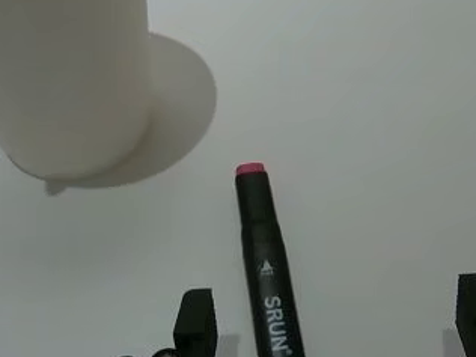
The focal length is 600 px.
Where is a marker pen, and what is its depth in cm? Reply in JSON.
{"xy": [268, 324], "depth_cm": 20.0}
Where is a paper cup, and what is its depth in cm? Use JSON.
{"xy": [41, 36], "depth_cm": 17.2}
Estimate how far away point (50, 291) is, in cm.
22.0
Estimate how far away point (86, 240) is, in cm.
23.3
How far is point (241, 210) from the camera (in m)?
0.231
